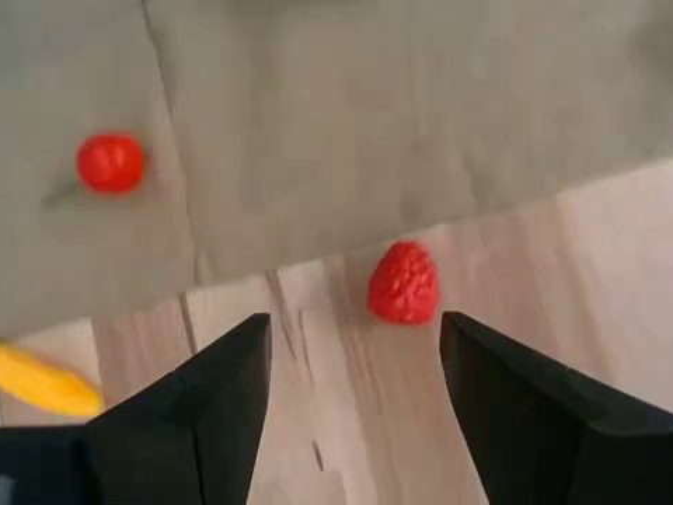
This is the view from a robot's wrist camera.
[request] How far do you reckon the spot at 606,296 is from the spot at 105,230? (Unit: inches)
[reply] Approx. 7.4 in
[request] Guess how far the spot at 606,296 is from the lens. (Unit: inches)
[reply] Approx. 6.1 in
[request] Is the spot at 211,352 set back farther from the camera than the spot at 195,309? Reply YES or NO.
[reply] NO
[request] Which is at less depth: the spot at 105,230 or the spot at 432,474?
[reply] The spot at 432,474
[request] distance from the spot at 72,152 to the spot at 432,474? (Unit: inches)
[reply] Approx. 7.6 in
[request] the depth at the spot at 150,248? (Unit: inches)
[reply] Approx. 7.1 in
[request] depth from camera for the spot at 72,152
(Unit: inches)
[reply] Approx. 7.5 in
